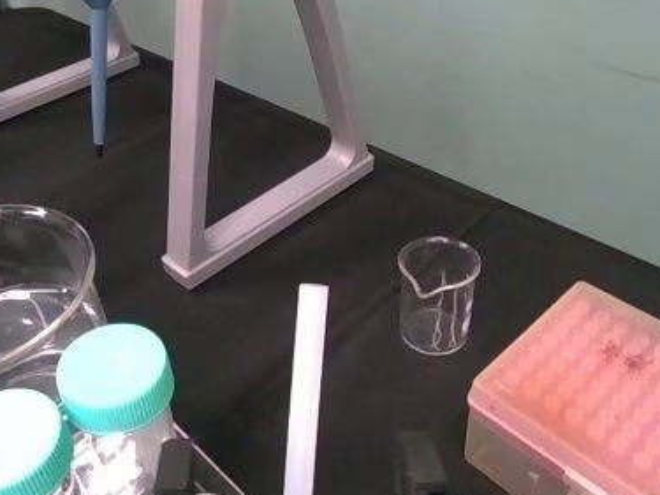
Question: distance from camera to the point at (518,192)?
Answer: 79.6 cm.

Question: Farther one, the point at (164,249) or the point at (57,476)?
Answer: The point at (164,249).

Question: Is the point at (143,280) out past 60 cm from the camera? Answer yes or no.
Answer: No.

Question: At what distance from the camera does the point at (76,166) appear?
Answer: 50.6 cm.

Question: The point at (280,189) is less than 80 cm from camera, true? Answer yes or no.
Answer: Yes.

Question: Give me the range from the camera to the point at (83,238).
Answer: 25.9 cm.

Question: What is the distance between the point at (143,280) and the point at (518,192), measured point to point?
Answer: 50.8 cm.

Question: If you measured straight from the point at (83,238) to the point at (57,476) with a ruler, what would you get?
Answer: 10.0 cm.

